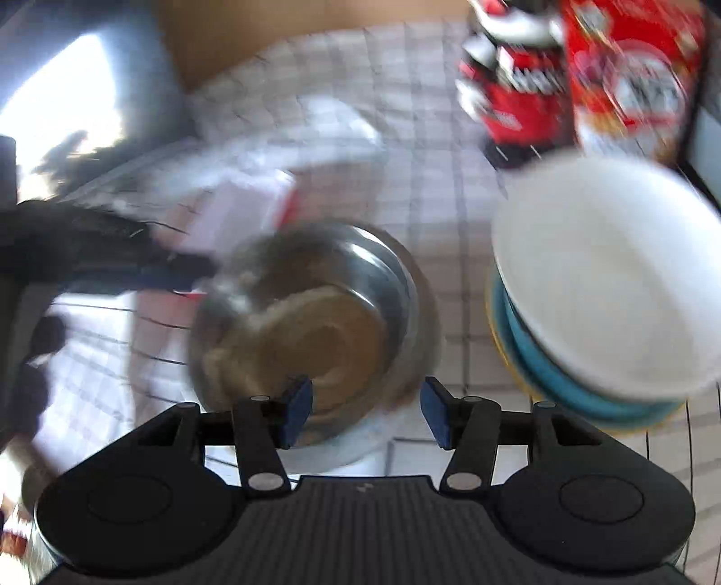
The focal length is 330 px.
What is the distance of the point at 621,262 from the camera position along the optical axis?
170 millimetres

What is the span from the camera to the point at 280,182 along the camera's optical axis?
1.177ft

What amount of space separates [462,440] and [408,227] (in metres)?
0.27

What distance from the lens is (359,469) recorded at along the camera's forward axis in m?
0.20

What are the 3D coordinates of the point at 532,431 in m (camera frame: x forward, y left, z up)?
(0.076, -0.044, -0.033)

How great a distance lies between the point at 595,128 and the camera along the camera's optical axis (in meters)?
0.25

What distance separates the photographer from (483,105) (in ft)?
0.93

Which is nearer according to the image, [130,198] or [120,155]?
[120,155]

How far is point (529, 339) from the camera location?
5.96 inches

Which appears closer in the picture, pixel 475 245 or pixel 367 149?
pixel 475 245

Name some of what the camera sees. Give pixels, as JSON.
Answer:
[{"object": "stacked bowls", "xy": [604, 288]}, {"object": "steel bowl", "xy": [315, 324]}]

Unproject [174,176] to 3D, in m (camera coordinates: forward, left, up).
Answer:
(0.477, 0.321, 0.217)

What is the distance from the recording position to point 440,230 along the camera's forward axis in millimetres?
309

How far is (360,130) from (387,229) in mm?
148

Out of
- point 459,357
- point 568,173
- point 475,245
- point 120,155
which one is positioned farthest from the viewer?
point 120,155

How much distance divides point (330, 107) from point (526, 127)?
0.762 ft

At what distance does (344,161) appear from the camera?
0.39m

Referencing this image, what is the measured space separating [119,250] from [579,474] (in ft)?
0.66
